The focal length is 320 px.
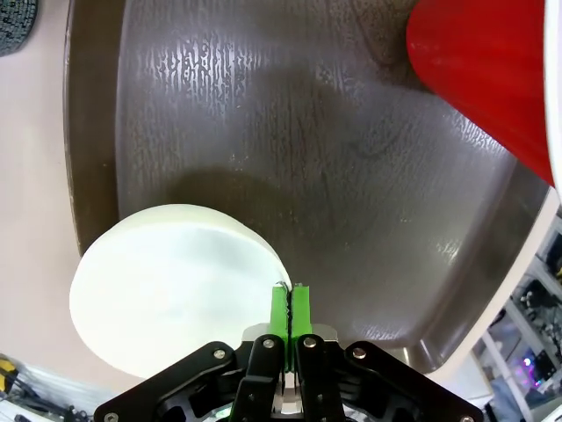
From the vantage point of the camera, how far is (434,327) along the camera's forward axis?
0.826 ft

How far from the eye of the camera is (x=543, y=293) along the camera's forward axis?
1291 millimetres

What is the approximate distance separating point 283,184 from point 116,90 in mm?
104

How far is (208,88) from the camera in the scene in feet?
0.48

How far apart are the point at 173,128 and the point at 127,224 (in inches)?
2.19

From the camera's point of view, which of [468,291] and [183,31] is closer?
[183,31]

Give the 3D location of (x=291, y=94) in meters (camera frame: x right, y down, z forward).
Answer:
(0.003, -0.061, 0.150)

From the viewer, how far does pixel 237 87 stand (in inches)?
5.76

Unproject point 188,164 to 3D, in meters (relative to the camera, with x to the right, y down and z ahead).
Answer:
(-0.052, -0.029, 0.165)

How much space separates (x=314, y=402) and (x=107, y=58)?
16.7cm

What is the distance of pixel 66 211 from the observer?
176 millimetres

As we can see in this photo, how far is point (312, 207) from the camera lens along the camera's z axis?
0.18 metres

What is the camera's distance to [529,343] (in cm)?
137.5

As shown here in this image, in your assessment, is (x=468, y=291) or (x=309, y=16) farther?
(x=468, y=291)

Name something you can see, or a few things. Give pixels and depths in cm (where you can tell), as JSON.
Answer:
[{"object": "white bowl", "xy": [168, 282], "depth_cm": 15.0}, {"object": "red cup", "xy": [492, 79]}]

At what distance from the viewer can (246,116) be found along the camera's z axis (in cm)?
15.4

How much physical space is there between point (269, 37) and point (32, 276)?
0.826ft

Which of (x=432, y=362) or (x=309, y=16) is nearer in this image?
(x=309, y=16)
